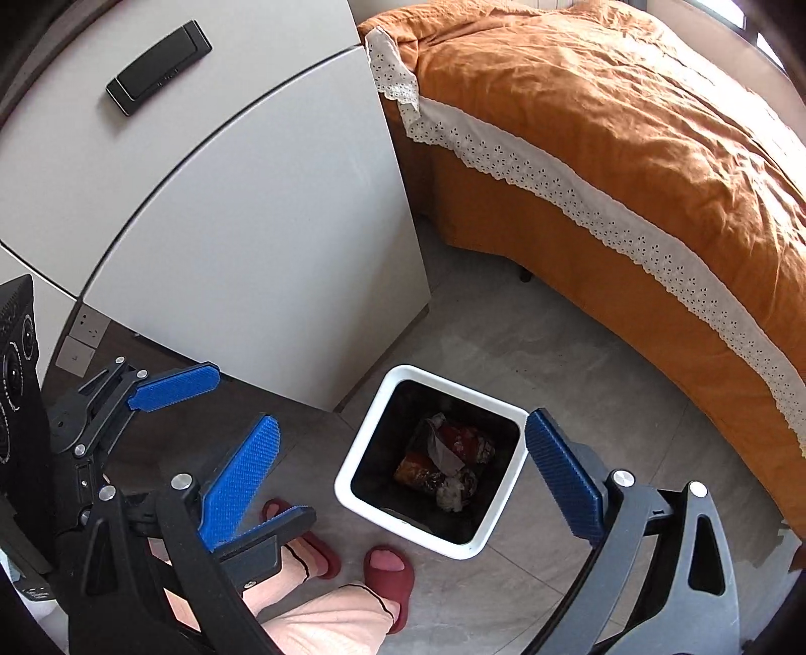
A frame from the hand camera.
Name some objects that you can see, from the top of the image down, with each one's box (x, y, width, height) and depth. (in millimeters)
1. white cabinet: [86, 47, 343, 363]; 299 mm
2. white trash bin: [335, 365, 193, 195]; 428 mm
3. red slipper: [261, 498, 81, 82]; 550 mm
4. red slipper: [363, 545, 52, 89]; 471 mm

